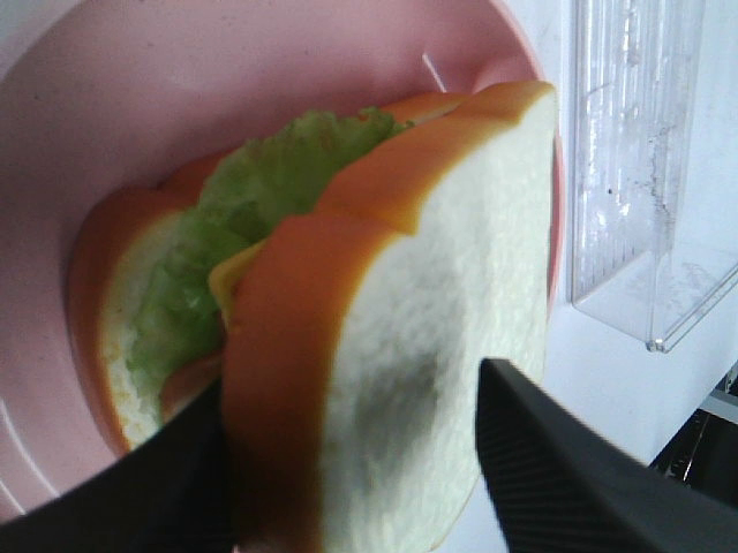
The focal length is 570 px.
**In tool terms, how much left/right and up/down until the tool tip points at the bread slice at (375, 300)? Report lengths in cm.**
0.1 centimetres right, then 3.6 centimetres up

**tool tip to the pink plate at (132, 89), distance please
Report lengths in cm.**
8.7 centimetres

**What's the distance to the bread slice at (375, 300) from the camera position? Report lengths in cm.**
8.4 centimetres

